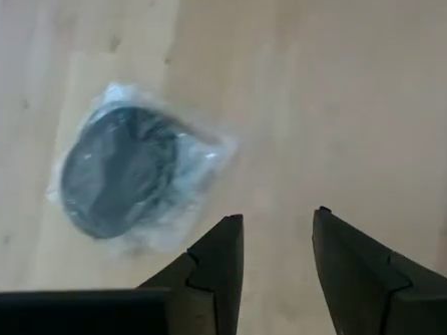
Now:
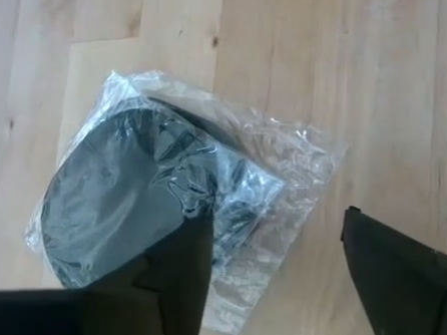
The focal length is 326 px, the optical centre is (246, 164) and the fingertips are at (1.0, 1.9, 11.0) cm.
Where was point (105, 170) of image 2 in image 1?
[106, 145]
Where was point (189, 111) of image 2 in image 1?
[156, 110]
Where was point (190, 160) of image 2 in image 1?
[158, 141]
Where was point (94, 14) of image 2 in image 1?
[89, 33]
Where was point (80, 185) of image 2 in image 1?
[90, 155]
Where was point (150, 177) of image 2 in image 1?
[135, 149]
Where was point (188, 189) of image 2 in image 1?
[158, 158]
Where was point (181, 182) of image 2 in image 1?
[155, 153]
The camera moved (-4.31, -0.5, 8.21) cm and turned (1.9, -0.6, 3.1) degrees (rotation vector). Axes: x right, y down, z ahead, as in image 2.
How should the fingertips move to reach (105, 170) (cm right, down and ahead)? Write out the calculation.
In image 1: (106, 145)
Lens distortion: too large to triangulate
Depth by eye: about 14.6 cm
Right of the camera = (x - centre x) * depth / focal length = (105 - 246) * 14.6 / 326 = -6.3 cm
Down from the camera = (y - centre y) * depth / focal length = (170 - 164) * 14.6 / 326 = 0.3 cm
From the fingertips = (right, down, depth) - fingertips = (-6.3, 0.3, 14.6) - (1.0, 1.9, 11.0) = (-7.3, -1.6, 3.6) cm
Between the fingers? no
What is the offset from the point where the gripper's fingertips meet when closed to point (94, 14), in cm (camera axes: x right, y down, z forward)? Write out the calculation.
In image 1: (89, 33)
Lens distortion: small
With the camera's turn undone = (89, 33) rotated by (-1.9, 0.6, -3.1) degrees = (89, 54)
Disparity in y = 54 - 14 = 40 px
Pixels from centre = 54 - 164 = -110 px
Depth = (focal length * move down - pixels from centre * move ahead) / disparity = (326 * (-0.5) - (-110) * 8.21) / 40 = (-163 - (-903.1)) / 40 = 740.1 / 40 = 18.5 cm
Right of the camera = (x - centre x) * depth / focal length = (94 - 246) * 18.5 / 326 = -8.6 cm
Down from the camera = (y - centre y) * depth / focal length = (14 - 164) * 18.5 / 326 = -8.5 cm
From the fingertips = (right, down, depth) - fingertips = (-8.6, -8.5, 18.5) - (1.0, 1.9, 11.0) = (-9.6, -10.4, 7.5) cm
Between the fingers? no
